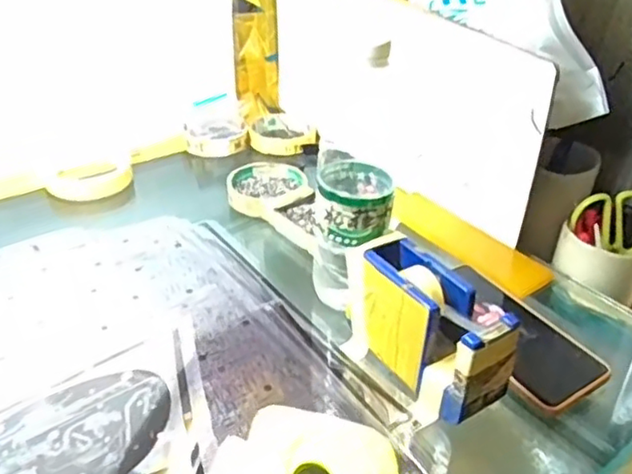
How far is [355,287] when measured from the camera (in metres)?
0.487

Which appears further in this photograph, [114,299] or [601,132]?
[601,132]

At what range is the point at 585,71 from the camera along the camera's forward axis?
1.778 feet

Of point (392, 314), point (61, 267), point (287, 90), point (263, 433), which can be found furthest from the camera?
point (287, 90)

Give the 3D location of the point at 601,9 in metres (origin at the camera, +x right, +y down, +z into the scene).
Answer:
(0.284, -0.227, 0.607)

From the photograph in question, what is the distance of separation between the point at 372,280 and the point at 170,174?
0.454 metres

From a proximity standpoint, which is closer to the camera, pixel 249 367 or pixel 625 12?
pixel 249 367

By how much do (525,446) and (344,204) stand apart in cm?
33.9

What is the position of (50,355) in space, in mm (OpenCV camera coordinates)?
(-196, 89, 486)

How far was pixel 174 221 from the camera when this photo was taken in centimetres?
65.0

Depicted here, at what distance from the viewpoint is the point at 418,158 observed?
0.688 metres

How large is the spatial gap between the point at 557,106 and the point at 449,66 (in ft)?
0.367

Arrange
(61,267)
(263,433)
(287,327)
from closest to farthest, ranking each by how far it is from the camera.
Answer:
(263,433), (287,327), (61,267)

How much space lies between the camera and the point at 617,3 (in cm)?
58.9

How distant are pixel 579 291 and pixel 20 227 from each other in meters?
0.587

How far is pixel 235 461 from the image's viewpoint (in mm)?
291

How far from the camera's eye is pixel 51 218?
721 millimetres

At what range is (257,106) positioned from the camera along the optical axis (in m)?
0.903

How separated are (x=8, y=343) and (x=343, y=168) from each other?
29.2cm

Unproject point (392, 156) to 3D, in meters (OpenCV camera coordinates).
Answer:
(0.088, -0.092, 0.720)

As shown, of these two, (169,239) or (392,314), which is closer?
(392,314)

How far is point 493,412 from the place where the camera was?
639 mm

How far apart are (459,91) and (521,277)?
0.193 meters
